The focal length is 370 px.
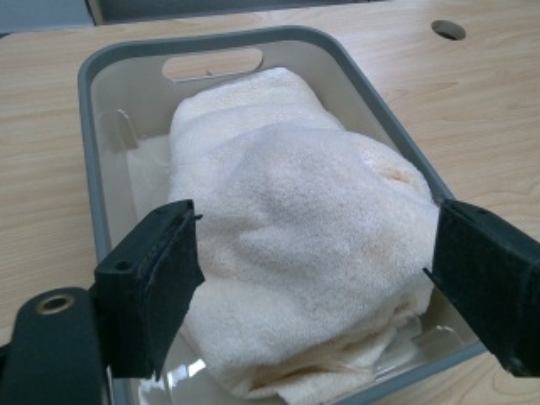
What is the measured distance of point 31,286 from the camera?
25.1 cm

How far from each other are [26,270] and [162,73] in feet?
0.574

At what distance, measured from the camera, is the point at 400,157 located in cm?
21.7

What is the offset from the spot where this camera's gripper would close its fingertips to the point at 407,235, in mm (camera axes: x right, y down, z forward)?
(49, 7, 49)

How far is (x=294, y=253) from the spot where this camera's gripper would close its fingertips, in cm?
6.9

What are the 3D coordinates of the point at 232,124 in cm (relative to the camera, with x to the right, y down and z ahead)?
(-2.7, -5.6, 26.2)

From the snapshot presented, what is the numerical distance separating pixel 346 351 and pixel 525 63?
1.546ft

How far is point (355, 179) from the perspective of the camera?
0.587 ft

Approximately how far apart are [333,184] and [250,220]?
48 millimetres

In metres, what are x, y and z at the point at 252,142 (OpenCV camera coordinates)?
(-0.011, -0.037, 0.226)

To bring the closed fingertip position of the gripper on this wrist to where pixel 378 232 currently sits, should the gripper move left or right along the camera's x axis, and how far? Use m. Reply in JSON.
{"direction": "right", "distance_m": 0.037}

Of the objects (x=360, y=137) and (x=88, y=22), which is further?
(x=88, y=22)

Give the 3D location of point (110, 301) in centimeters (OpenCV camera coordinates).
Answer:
(-2.9, 1.8, 6.8)

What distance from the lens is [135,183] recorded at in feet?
0.984

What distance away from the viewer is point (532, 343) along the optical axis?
0.223 ft

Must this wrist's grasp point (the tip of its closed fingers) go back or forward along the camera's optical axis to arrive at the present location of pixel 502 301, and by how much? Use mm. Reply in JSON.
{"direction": "back", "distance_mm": 41}

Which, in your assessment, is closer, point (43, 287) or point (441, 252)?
point (441, 252)

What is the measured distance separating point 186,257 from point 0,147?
1.020 feet

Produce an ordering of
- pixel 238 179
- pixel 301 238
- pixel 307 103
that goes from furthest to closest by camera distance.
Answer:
pixel 307 103 > pixel 238 179 > pixel 301 238

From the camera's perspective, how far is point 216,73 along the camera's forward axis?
1.051ft

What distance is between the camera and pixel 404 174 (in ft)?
0.670

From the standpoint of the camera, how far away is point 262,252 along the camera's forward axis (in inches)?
7.55

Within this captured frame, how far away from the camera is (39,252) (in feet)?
0.871

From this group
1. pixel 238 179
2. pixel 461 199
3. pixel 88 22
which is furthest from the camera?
pixel 88 22

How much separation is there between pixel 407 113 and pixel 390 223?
265 mm

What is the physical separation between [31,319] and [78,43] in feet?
1.409

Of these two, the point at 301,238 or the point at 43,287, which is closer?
the point at 301,238
